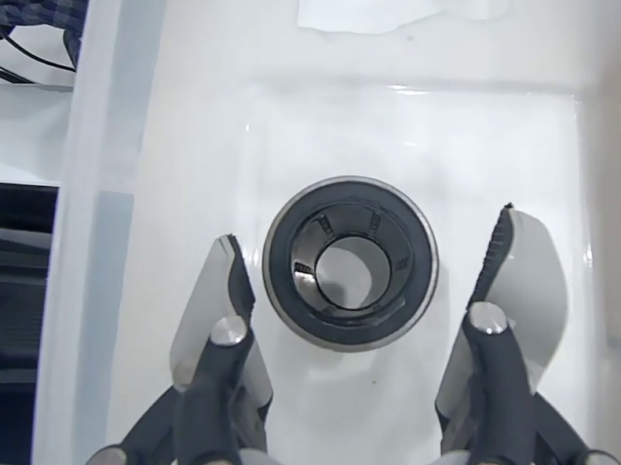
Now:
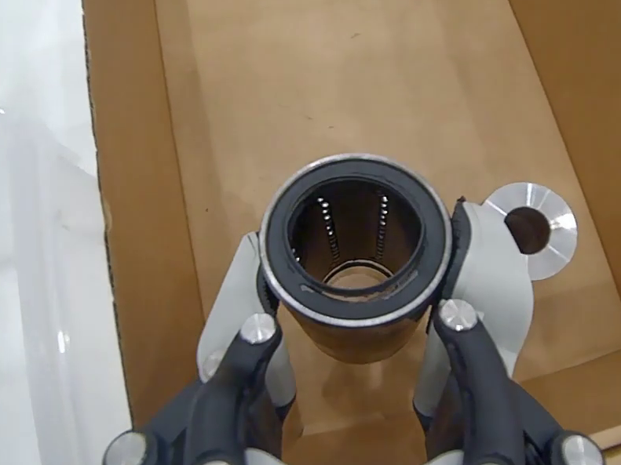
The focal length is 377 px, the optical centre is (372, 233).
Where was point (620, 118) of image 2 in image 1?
out of view
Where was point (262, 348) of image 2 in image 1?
on the gripper
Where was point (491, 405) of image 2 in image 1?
on the gripper
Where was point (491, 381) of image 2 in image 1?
on the gripper
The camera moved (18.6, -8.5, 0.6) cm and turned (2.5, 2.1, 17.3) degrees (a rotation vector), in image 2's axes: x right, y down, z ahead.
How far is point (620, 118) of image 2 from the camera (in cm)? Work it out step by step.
Same point in image 1: out of view, so can't triangulate
Estimated depth ~ 16.2 cm
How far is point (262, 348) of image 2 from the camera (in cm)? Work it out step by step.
Same point in image 1: it moves with the camera, so can't triangulate
Estimated depth ~ 8.4 cm
